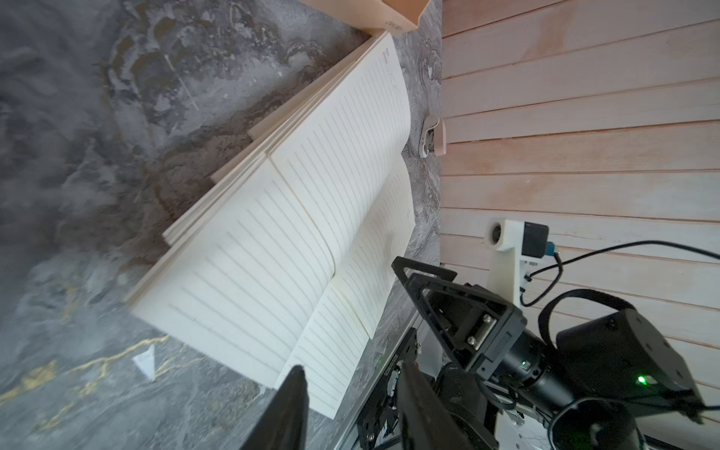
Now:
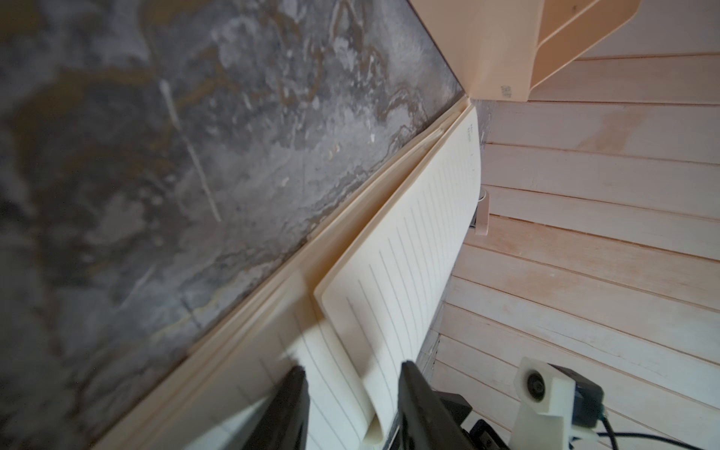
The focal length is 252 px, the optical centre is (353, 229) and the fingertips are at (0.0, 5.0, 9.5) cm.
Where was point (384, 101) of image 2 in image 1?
[283, 51]
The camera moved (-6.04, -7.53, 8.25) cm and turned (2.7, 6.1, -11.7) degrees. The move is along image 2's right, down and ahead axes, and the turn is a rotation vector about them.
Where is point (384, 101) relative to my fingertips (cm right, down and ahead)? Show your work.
Same point in image 1: (283, 51)
Lens distortion: small
With the camera's turn undone = (283, 51) rotated by (-2.7, -6.1, 11.7) degrees = (293, 51)
Disparity in x = 293 − 384 = -91 px
Pixels from centre = 293 − 353 = -60 px
Depth = (focal length × move right − pixels from centre × move ahead) ÷ disparity = (252 × (-6.04) − (-60) × 8.25) ÷ (-91) = (-1522.08 − (-495)) ÷ (-91) = -1027.08 ÷ (-91) = 11.3 cm
Right of the camera ≈ 1.4 cm
Down from the camera ≈ -5.3 cm
From the fingertips = (right, down, depth) − fingertips = (1.4, -5.3, 11.3) − (0.0, 5.0, 9.5) = (1.4, -10.3, 1.8) cm
Between the fingers? no
